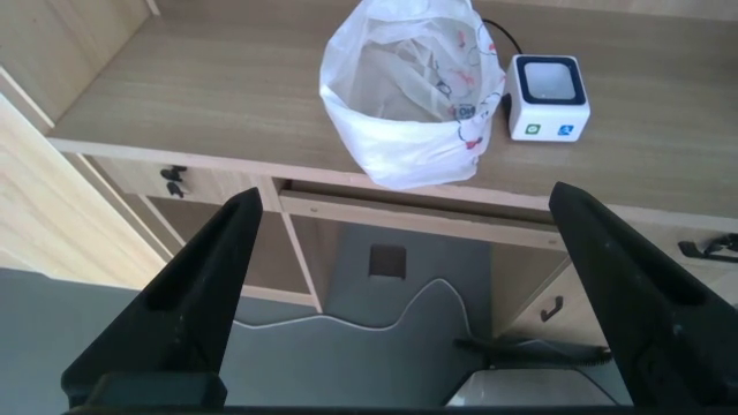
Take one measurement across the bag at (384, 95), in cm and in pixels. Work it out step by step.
True span ≈ 21.9 cm
Opposite edges: (321, 95), (499, 95)
Span in pixels = 499 - 321 = 178 px
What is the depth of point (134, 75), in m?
0.61
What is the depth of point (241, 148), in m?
0.52
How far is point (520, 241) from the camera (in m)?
0.60
